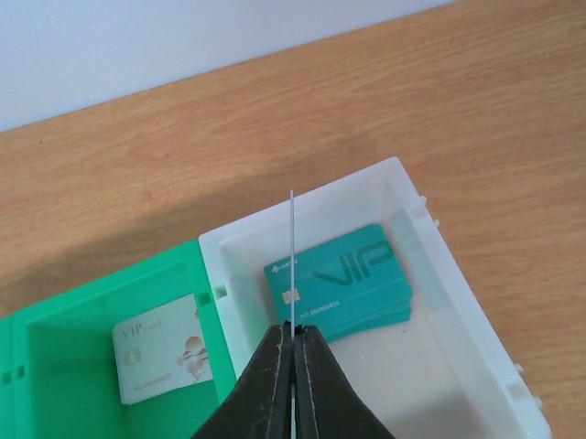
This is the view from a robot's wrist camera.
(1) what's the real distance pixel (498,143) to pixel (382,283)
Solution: 5.7 inches
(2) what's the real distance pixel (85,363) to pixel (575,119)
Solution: 15.3 inches
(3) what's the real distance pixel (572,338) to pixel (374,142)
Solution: 7.3 inches
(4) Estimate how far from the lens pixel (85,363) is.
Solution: 9.2 inches
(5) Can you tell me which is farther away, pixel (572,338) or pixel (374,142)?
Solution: pixel (374,142)
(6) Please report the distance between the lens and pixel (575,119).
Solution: 10.5 inches
